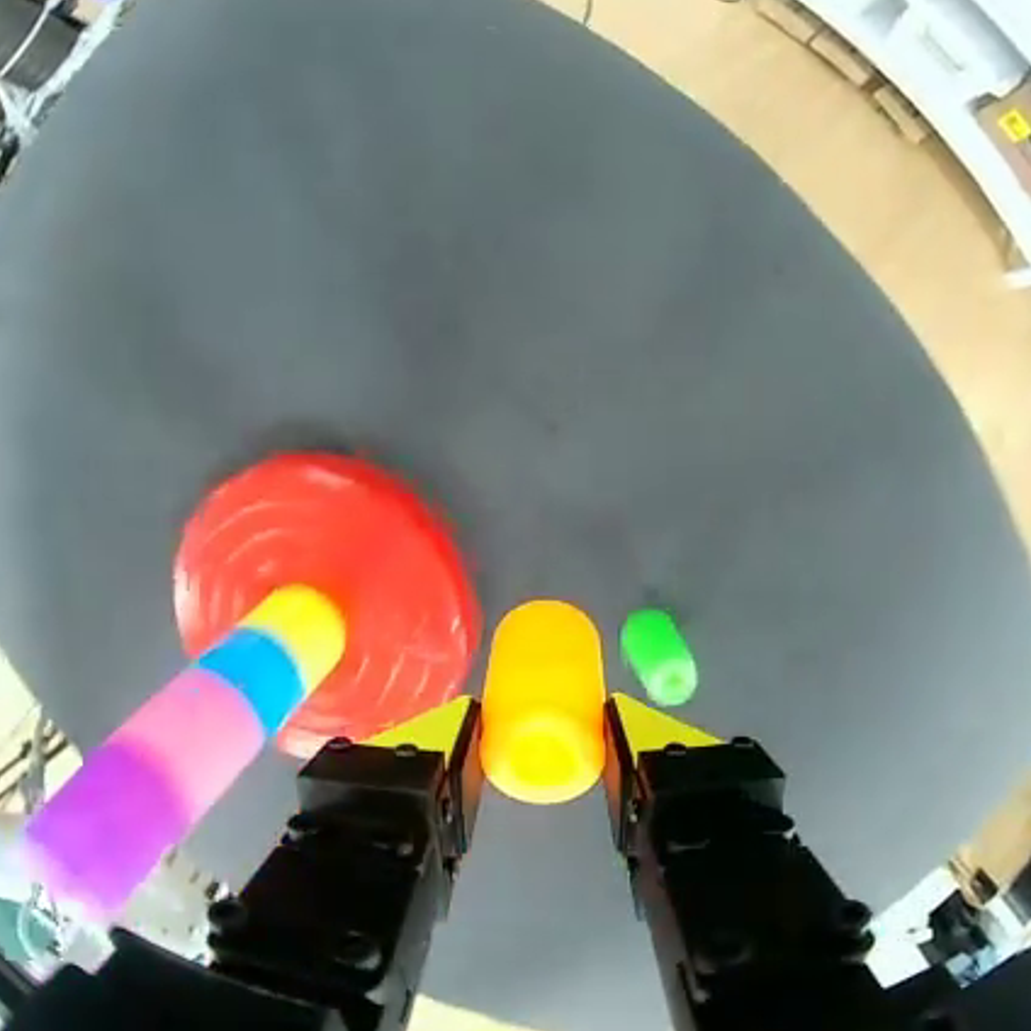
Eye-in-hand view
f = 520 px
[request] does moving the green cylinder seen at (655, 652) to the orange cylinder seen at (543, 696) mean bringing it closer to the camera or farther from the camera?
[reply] Closer.
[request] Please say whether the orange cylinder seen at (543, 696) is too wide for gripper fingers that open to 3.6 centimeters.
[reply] No.
